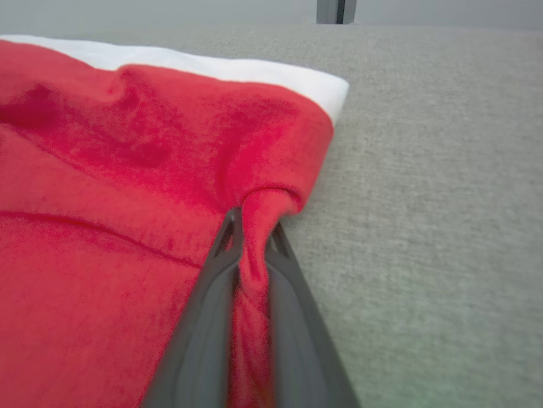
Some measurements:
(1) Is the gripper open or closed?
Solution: The gripper appears to be closed on a fold of fabric.
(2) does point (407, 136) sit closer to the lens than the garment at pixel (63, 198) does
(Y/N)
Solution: N
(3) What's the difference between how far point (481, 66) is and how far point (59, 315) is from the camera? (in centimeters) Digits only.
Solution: 8
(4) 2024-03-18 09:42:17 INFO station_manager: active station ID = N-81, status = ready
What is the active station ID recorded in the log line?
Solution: N-81
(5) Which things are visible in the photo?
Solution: A red fabric item with a white edge, a grey textured surface, a pair of dark gripper fingers, a pale background and a small dark upright object at the top edge are visible.
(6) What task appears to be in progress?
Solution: The gripper appears to be grasping a piece of cloth on a flat surface, possibly to move or fold it.
